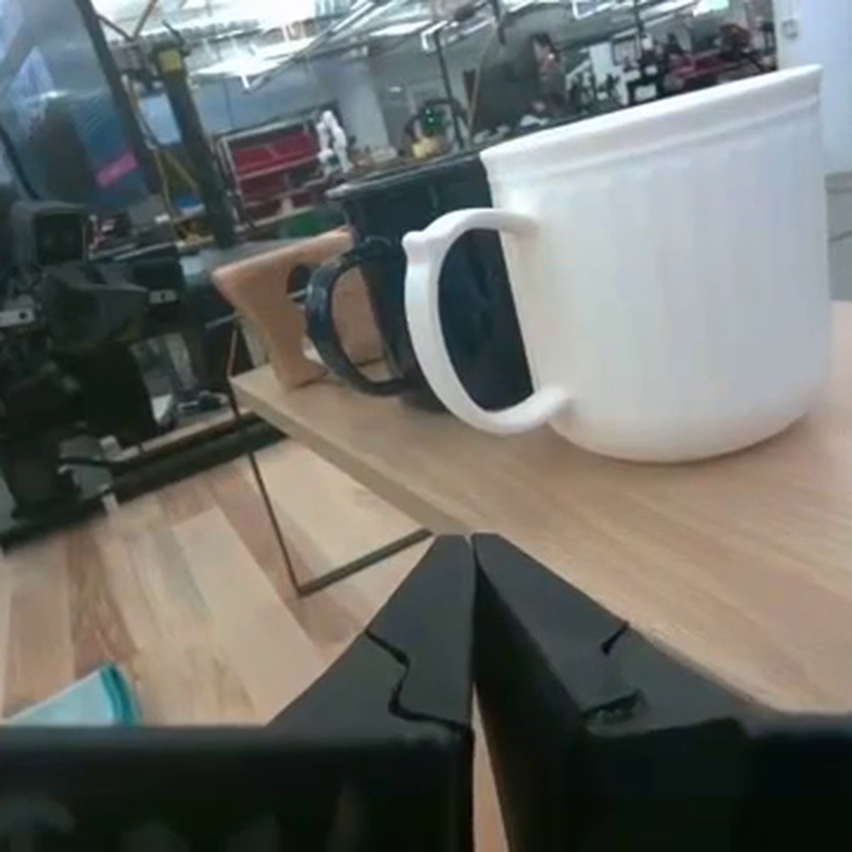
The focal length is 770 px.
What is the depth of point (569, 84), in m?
4.521
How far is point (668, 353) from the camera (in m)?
0.186
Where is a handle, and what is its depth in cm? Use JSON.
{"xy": [427, 244], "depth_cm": 18.1}
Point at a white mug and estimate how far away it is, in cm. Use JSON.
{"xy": [659, 199], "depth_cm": 17.1}
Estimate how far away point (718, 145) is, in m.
0.167
